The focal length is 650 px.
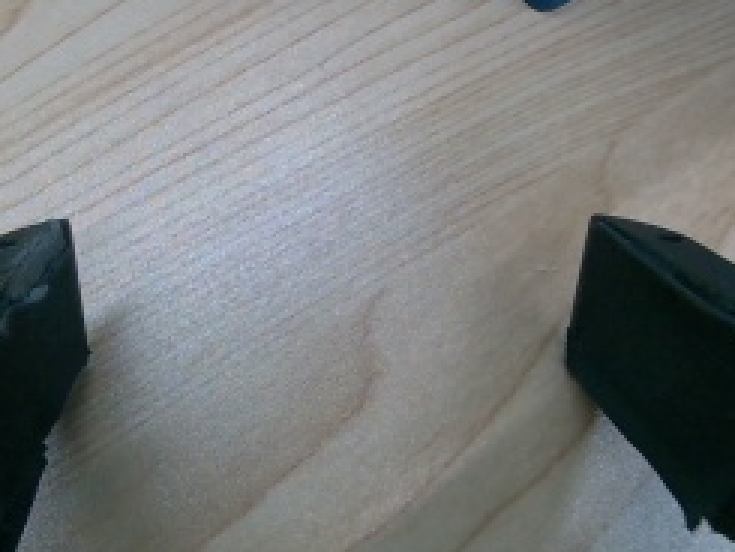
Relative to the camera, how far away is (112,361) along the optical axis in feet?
0.32

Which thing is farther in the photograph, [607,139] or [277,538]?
[607,139]

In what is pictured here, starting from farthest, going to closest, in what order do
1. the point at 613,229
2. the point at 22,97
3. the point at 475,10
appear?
the point at 475,10
the point at 22,97
the point at 613,229

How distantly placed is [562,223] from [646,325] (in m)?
0.04

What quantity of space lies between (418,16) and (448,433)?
0.275 feet

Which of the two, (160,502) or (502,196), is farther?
(502,196)

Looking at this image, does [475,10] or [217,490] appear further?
[475,10]

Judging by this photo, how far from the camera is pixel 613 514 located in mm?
97

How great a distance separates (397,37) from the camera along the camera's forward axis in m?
0.13

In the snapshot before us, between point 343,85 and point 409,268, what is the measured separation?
0.04 m

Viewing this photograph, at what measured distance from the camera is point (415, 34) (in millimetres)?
132

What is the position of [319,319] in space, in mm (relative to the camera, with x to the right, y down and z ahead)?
(-8, 7, 104)

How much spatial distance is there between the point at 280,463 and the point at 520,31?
9.7cm

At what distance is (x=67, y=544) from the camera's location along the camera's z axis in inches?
3.35

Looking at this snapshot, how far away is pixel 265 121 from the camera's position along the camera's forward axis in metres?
0.12

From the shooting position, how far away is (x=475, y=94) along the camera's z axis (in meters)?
0.13

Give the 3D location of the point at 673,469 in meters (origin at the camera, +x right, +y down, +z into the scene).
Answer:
(0.034, 0.022, 0.078)

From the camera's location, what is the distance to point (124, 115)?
0.380 feet

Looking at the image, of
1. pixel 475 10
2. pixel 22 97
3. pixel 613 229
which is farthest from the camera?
pixel 475 10

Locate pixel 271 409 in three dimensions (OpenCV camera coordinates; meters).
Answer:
(-0.015, 0.020, 0.097)

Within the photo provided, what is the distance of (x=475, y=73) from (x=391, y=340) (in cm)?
5.8

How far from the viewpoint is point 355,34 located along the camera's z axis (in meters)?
0.13
